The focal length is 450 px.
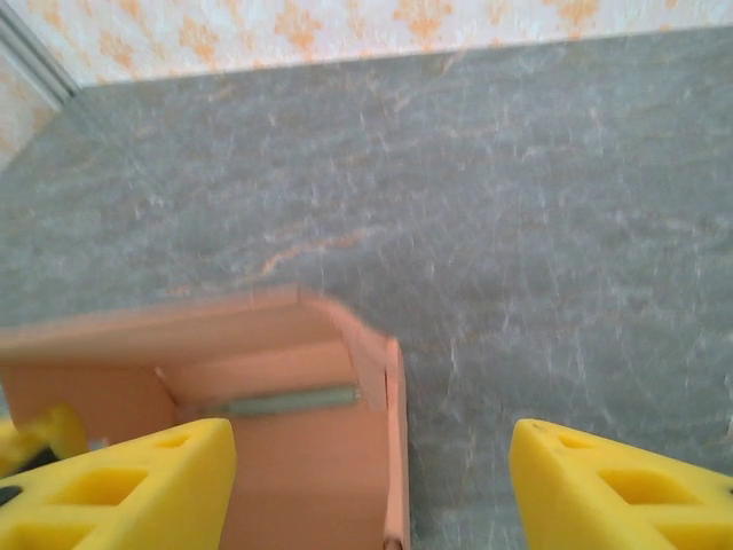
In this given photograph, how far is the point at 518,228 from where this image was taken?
308 mm

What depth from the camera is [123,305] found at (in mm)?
367

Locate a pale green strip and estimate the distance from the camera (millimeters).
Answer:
[288, 399], 271 millimeters

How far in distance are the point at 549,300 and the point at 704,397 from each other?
89 mm

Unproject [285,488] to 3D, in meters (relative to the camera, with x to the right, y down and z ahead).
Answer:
(-0.048, 0.121, 0.248)

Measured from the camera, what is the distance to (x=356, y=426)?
10.12 inches

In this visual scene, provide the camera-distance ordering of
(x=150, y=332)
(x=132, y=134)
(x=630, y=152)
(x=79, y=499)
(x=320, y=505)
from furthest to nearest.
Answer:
(x=132, y=134) > (x=630, y=152) > (x=320, y=505) > (x=150, y=332) > (x=79, y=499)

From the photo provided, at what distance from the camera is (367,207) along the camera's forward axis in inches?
14.09

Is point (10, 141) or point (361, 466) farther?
point (10, 141)

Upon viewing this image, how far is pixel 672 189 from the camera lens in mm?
294

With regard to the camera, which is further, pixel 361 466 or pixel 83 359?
pixel 361 466

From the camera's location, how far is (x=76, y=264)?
415 millimetres

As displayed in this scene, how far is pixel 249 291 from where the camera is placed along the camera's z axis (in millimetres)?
340

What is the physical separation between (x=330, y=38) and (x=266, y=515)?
462 millimetres

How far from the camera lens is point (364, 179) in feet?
1.237

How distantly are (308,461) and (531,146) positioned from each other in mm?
279

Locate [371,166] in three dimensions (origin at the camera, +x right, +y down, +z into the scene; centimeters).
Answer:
(0.0, -9.0, 38.5)

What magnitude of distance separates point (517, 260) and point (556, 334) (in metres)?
0.057
